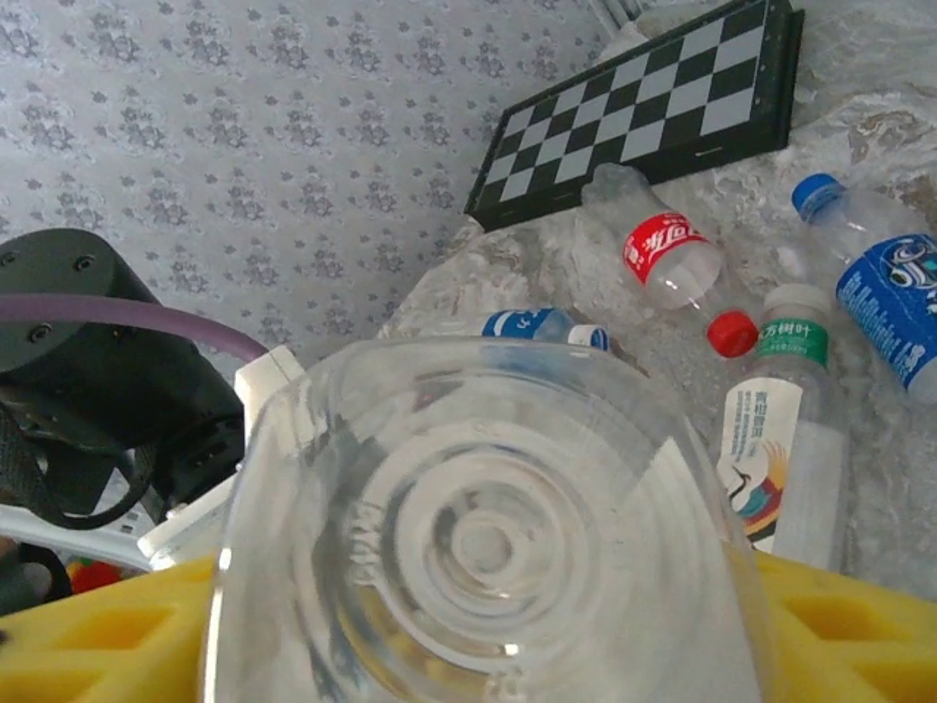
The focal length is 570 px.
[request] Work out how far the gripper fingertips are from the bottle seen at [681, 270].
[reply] 0.383 m
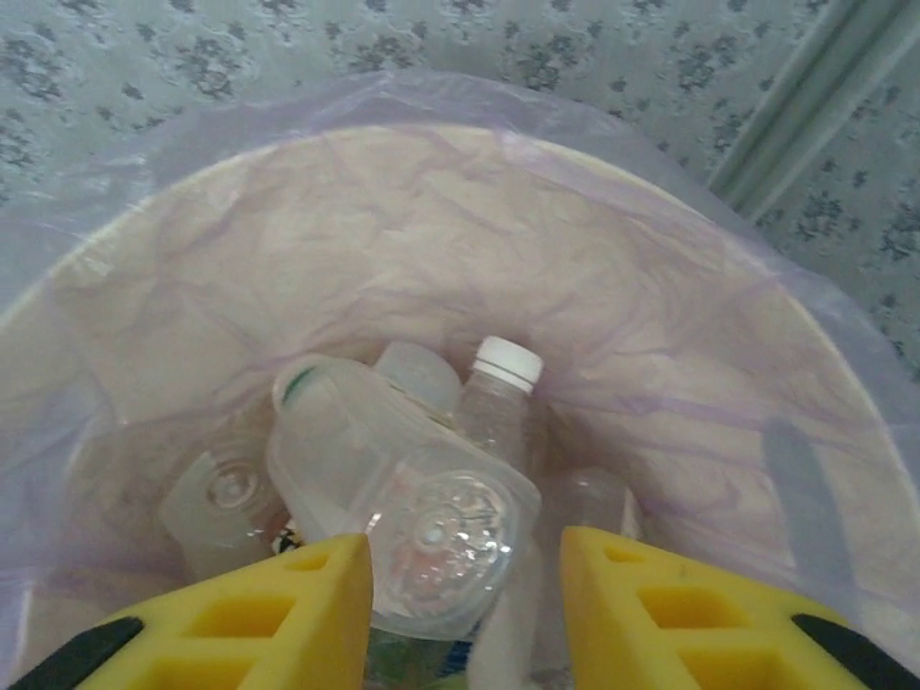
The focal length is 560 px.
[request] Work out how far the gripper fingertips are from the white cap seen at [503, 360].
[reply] 0.169 m
